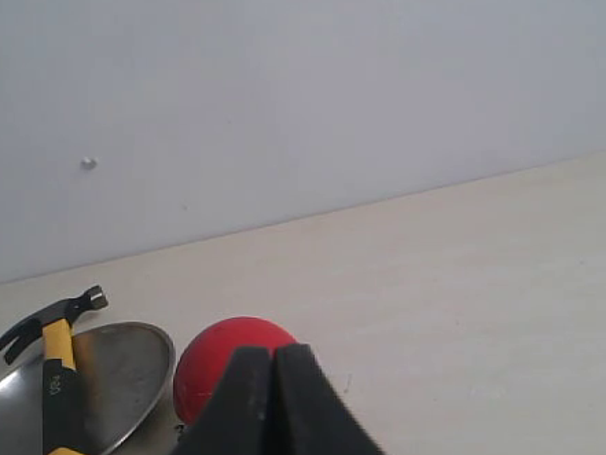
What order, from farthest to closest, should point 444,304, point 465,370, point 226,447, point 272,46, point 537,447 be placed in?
point 272,46
point 444,304
point 465,370
point 537,447
point 226,447

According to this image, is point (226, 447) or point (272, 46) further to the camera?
point (272, 46)

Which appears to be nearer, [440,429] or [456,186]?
[440,429]

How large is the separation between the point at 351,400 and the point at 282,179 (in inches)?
11.97

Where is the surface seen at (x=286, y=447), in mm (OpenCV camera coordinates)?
(-2, 29, 91)

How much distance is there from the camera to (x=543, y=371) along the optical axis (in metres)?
0.428

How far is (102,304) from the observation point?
682mm

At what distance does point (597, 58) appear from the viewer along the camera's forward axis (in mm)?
591

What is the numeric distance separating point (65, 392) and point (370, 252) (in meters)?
0.284

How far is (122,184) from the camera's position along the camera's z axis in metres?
0.750

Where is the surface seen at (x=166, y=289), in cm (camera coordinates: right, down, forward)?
(-13.9, 6.3, 68.8)

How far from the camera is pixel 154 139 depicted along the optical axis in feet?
2.332

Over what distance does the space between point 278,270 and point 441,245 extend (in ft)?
0.511

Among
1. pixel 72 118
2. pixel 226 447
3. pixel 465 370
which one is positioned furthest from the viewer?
pixel 72 118

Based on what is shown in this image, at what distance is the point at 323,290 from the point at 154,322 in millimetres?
169

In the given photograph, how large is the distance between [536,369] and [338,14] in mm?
346

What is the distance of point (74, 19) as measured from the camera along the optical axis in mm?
653

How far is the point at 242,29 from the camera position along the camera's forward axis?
628 mm

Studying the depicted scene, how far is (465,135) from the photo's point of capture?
2.127 feet

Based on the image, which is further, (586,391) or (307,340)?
(307,340)

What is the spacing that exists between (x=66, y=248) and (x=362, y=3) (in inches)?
18.22

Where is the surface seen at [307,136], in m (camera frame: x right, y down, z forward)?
(0.004, -0.091, 0.677)

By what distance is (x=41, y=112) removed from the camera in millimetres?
718
